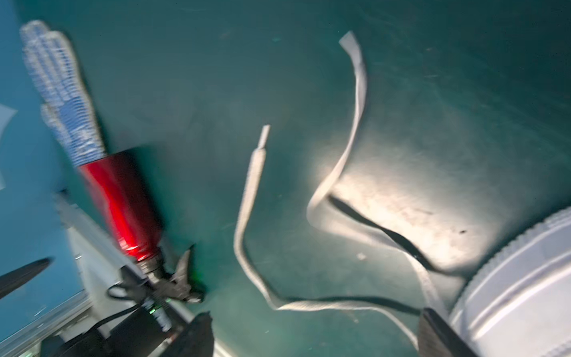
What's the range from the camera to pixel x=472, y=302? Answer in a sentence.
That's 144 millimetres.
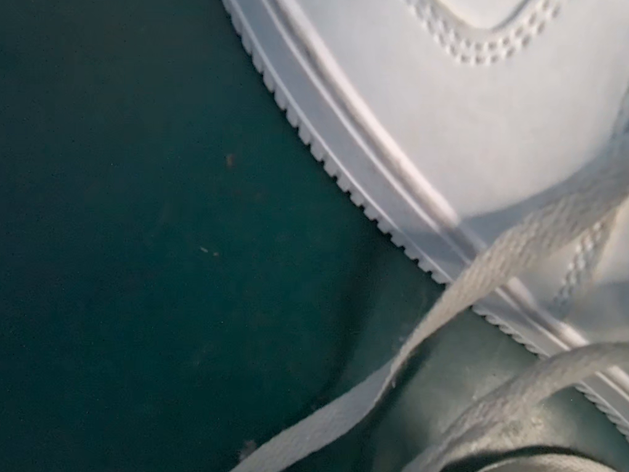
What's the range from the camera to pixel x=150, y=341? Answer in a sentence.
That's 109 millimetres.
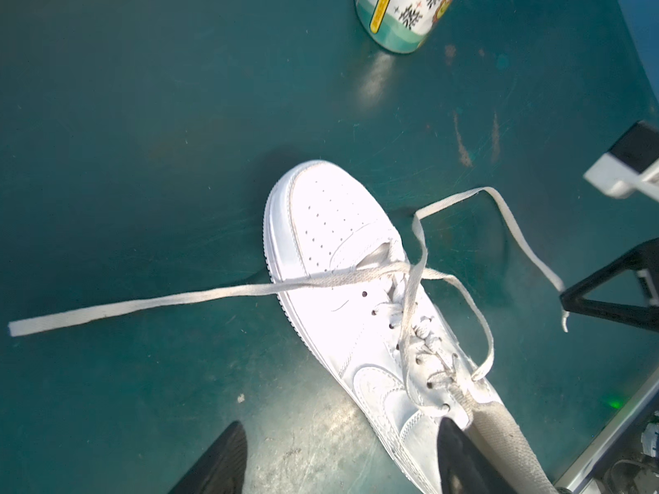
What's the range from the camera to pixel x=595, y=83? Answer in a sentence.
That's 349 millimetres.
